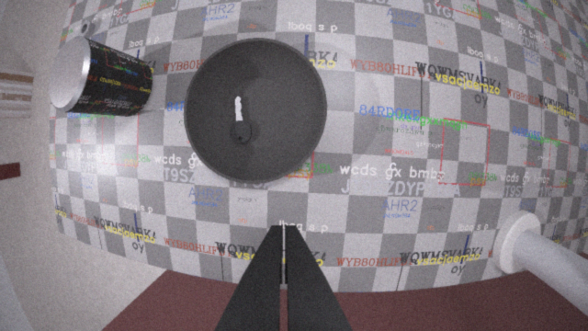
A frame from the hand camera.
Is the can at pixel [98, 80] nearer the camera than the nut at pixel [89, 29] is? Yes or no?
Yes.
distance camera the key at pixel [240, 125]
23.9 cm.
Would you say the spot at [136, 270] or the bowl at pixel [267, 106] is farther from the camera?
The spot at [136, 270].
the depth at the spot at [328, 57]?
23.4 cm.
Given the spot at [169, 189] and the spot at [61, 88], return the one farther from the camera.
The spot at [169, 189].
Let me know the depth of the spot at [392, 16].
22.3 cm.
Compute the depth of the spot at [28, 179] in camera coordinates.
136.6 cm.
